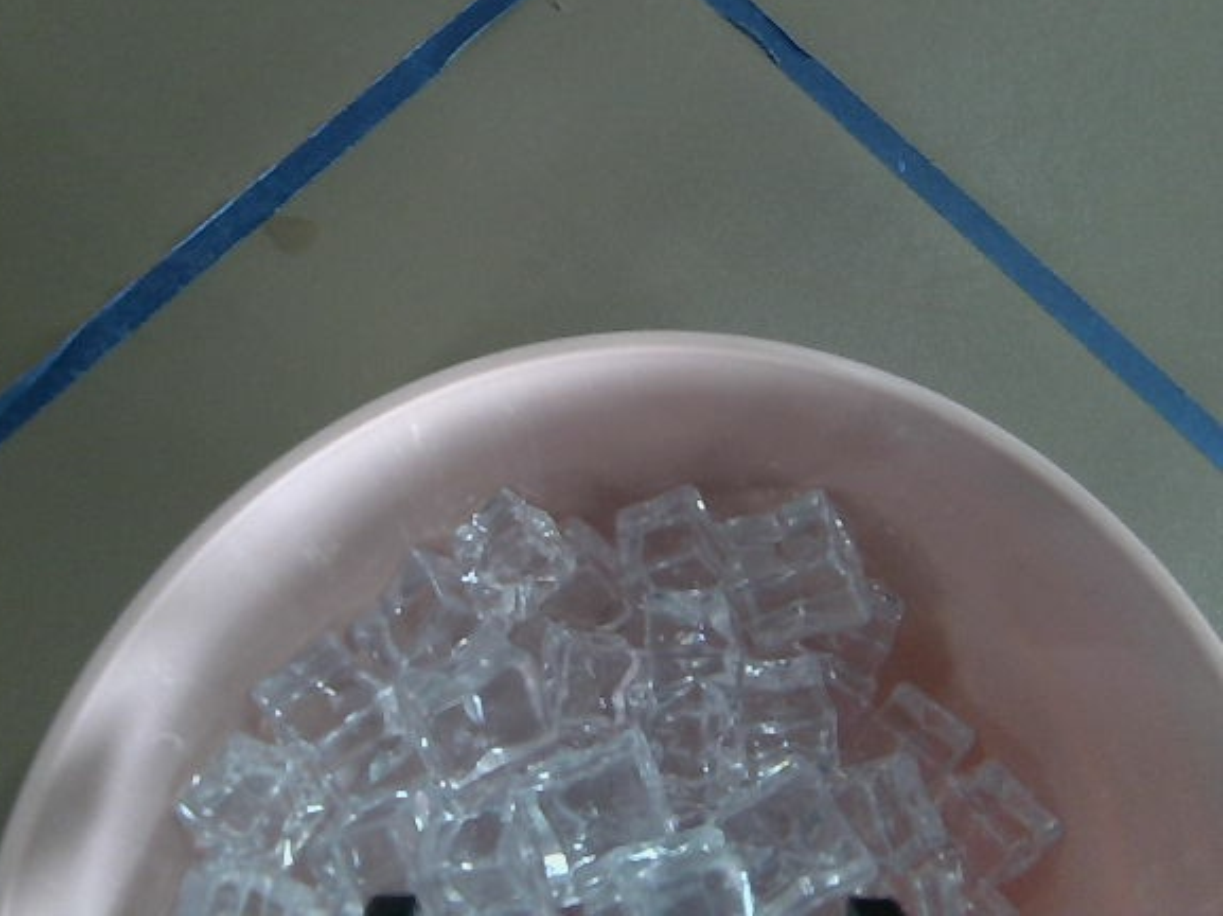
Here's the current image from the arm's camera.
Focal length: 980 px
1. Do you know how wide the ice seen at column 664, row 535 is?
~2.1 cm
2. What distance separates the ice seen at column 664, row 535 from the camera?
~21.0 cm
